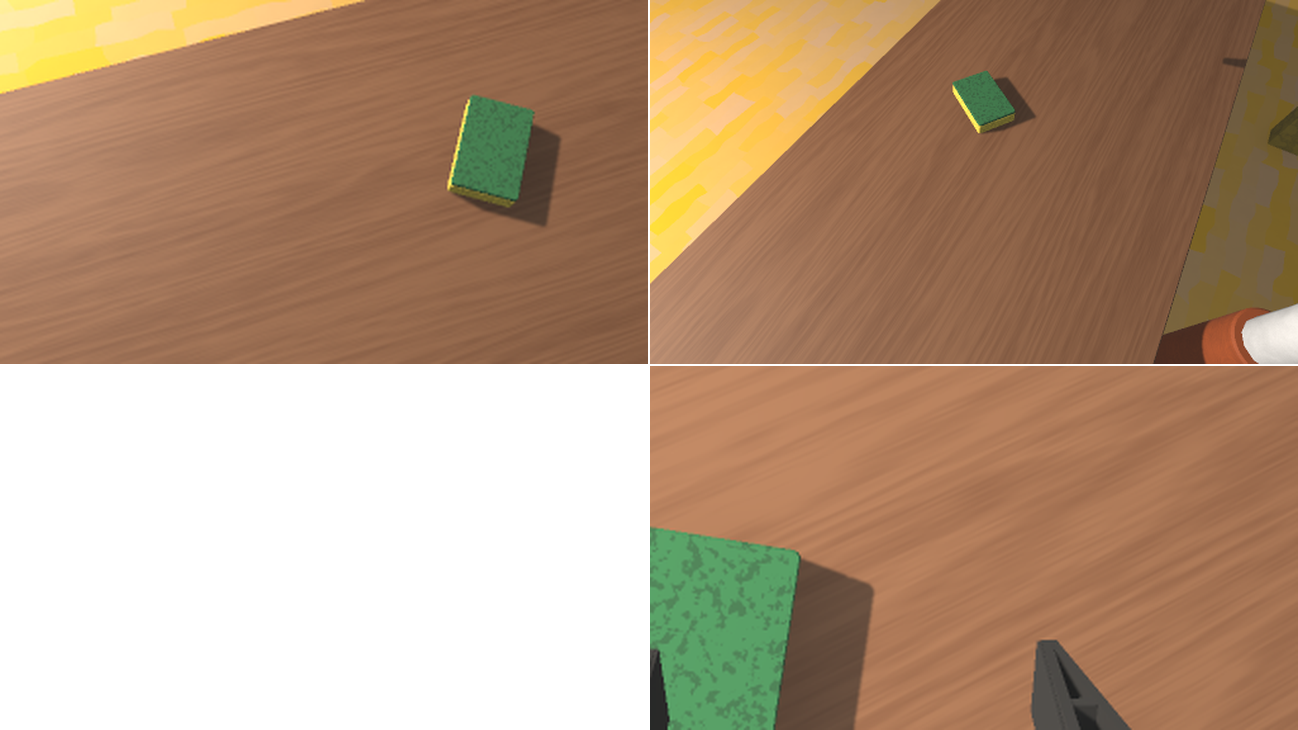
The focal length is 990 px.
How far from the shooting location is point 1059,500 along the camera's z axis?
0.48m

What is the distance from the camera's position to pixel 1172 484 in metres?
0.51

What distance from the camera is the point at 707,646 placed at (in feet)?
1.29

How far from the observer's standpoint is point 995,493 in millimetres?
471

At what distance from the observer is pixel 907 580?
0.45m

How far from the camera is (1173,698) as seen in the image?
0.50 metres

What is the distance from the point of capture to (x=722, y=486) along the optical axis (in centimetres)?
42.4

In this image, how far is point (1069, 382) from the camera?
19.14 inches

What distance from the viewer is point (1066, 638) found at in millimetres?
483
